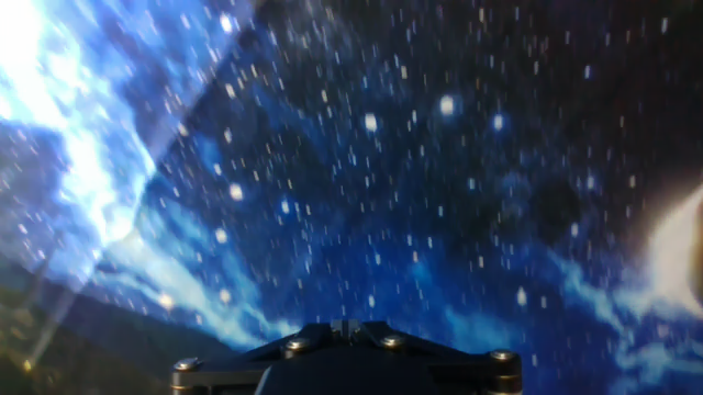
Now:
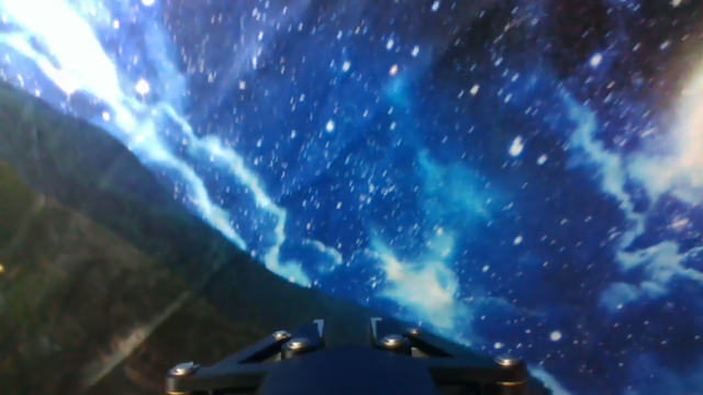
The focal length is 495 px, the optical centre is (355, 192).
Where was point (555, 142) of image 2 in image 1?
[553, 288]
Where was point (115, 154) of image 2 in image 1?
[210, 343]
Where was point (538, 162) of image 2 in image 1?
[542, 307]
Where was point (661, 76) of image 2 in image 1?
[630, 233]
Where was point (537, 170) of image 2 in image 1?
[541, 311]
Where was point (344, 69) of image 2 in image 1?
[377, 262]
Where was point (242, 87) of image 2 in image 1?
[300, 285]
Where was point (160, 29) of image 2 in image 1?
[234, 255]
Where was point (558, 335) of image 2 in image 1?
out of view
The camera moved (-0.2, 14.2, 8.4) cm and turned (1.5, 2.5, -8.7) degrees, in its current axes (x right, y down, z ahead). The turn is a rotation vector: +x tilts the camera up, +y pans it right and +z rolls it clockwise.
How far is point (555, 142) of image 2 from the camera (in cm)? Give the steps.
In image 1: (553, 288)
Lens distortion: small
With the camera's turn undone = (553, 288) rotated by (-1.5, -2.5, 8.7) degrees = (512, 327)
Parallax in y = 327 - 142 = 185 px
Pixels from centre = 327 - 192 = 135 px
Depth = (focal length * move down - pixels from centre * move ahead) / parallax = (495 * 14.2 - 135 * 8.4) / 185 = (7029 - 1134) / 185 = 5895 / 185 = 31.9 cm
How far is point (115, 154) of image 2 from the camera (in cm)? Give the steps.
In image 1: (210, 343)
Lens distortion: small
With the camera's turn undone = (210, 343) rotated by (-1.5, -2.5, 8.7) degrees = (162, 334)
Parallax in y = 334 - 154 = 180 px
Pixels from centre = 334 - 192 = 142 px
Depth = (focal length * move down - pixels from centre * move ahead) / parallax = (495 * 14.2 - 142 * 8.4) / 180 = (7029 - 1192.8) / 180 = 5836.2 / 180 = 32.4 cm
